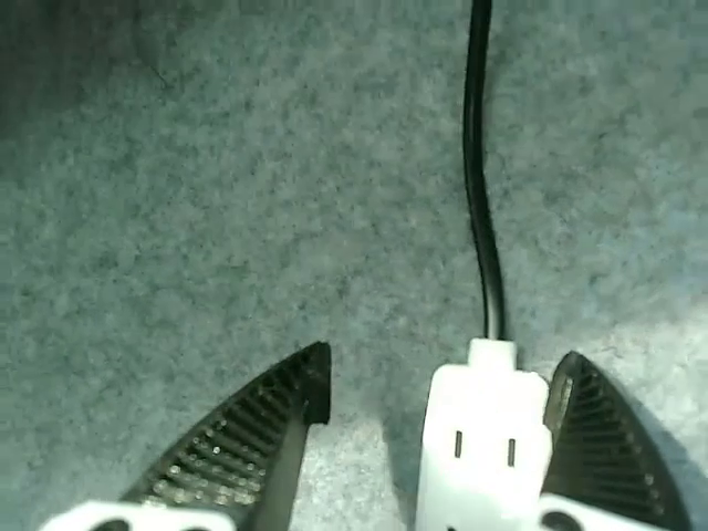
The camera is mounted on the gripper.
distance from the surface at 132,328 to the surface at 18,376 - 5.8 centimeters
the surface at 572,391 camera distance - 10.8 centimeters
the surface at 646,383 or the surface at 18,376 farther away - the surface at 18,376
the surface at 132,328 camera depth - 17.8 centimeters
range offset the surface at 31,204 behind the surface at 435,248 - 4.8 centimeters
